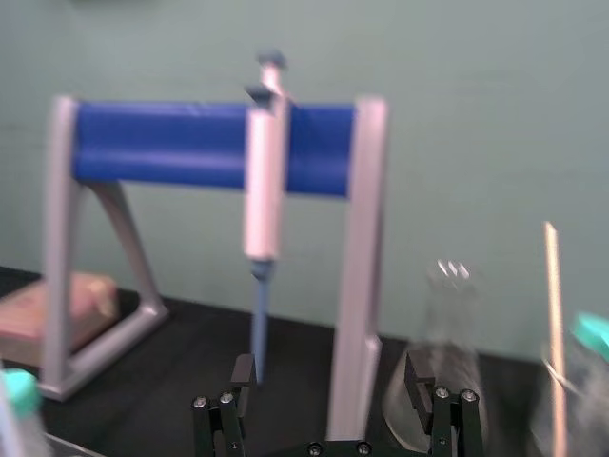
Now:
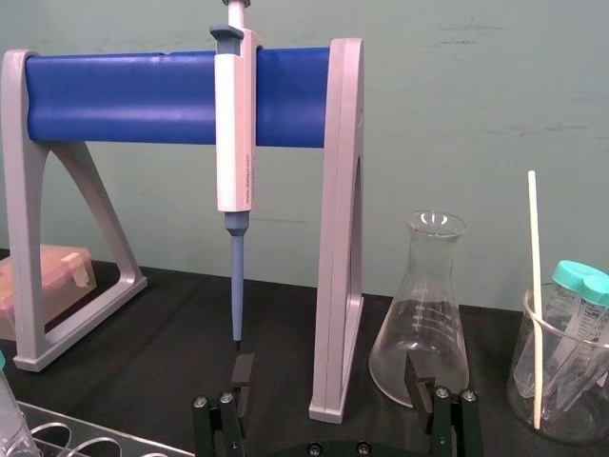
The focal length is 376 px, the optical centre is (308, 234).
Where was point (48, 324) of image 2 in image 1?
[73, 352]
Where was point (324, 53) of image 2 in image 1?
[350, 111]
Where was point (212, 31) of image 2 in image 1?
[250, 93]
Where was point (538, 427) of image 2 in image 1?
out of view
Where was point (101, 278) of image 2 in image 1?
[125, 308]
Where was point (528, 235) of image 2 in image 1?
[547, 281]
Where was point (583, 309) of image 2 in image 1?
[603, 367]
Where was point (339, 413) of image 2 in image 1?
out of view
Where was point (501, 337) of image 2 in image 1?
[520, 388]
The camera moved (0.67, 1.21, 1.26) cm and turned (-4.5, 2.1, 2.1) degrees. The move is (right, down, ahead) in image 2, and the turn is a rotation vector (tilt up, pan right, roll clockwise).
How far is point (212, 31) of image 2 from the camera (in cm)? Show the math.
Match in image 1: (250, 93)
Lens distortion: small
Corrected for the turn = (250, 93) rotated by (4.5, -2.1, -2.1) degrees = (228, 60)
Shift in y = 60 − 31 = 29 px
Pixels from centre = 60 − 234 = -174 px
Depth = (focal length × move down − pixels from centre × move ahead) / shift = (376 × 1.21 − (-174) × 1.26) / 29 = (454.96 − (-219.24)) / 29 = 674.2 / 29 = 23.2 cm
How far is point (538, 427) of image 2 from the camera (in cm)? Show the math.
Match in image 1: out of view, so can't triangulate
Estimated depth ≈ 27.1 cm
